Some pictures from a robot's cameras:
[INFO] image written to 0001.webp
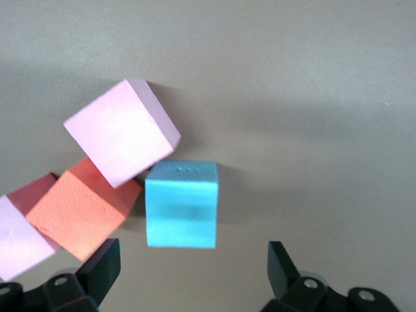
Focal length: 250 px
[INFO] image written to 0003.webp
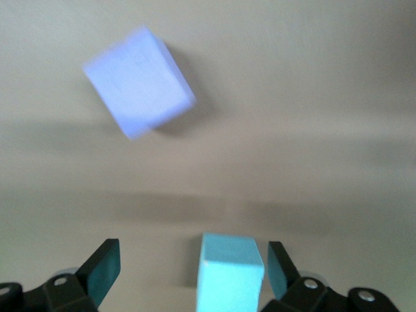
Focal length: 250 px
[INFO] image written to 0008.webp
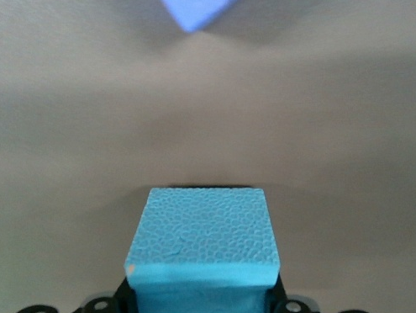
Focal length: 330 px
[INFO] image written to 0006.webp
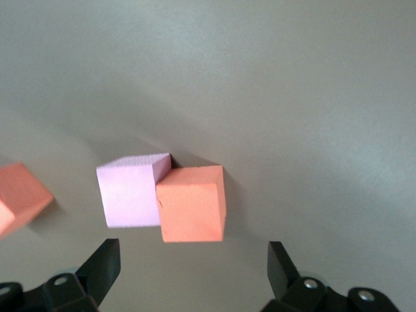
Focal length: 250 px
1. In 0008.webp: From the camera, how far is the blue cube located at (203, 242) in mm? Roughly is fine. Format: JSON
{"result_mm": 132}
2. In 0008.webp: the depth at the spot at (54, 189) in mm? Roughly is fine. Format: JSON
{"result_mm": 186}
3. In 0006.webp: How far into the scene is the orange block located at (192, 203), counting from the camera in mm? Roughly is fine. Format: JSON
{"result_mm": 241}
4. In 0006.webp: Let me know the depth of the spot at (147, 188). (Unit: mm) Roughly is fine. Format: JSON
{"result_mm": 245}
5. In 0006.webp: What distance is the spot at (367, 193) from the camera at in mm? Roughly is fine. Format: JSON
{"result_mm": 279}
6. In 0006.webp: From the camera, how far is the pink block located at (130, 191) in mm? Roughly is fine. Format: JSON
{"result_mm": 248}
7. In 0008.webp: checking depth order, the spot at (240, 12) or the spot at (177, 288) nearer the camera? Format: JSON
{"result": "spot at (177, 288)"}
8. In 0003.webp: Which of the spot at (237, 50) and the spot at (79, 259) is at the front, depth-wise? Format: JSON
{"result": "spot at (237, 50)"}
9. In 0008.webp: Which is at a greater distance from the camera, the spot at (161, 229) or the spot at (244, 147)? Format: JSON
{"result": "spot at (244, 147)"}
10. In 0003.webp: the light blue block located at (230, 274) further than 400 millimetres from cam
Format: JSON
{"result": false}
